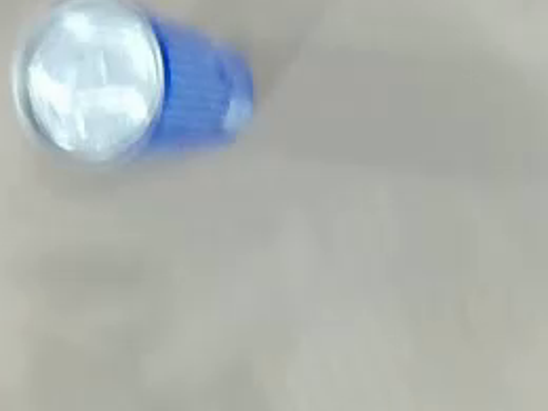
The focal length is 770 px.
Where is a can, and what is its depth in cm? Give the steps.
Pixel: (114, 81)
Opposite edges: (103, 162), (158, 18)
Size in the image = √((158 - 103)² + (162 - 18)²) = 154 px
Actual size ≈ 4.9 cm
Distance from the camera = focal length · actual size / size in the image = 770 · 4.9 / 154 = 24.5 cm
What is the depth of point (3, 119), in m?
0.379
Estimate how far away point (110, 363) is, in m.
0.395
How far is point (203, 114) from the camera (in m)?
0.282
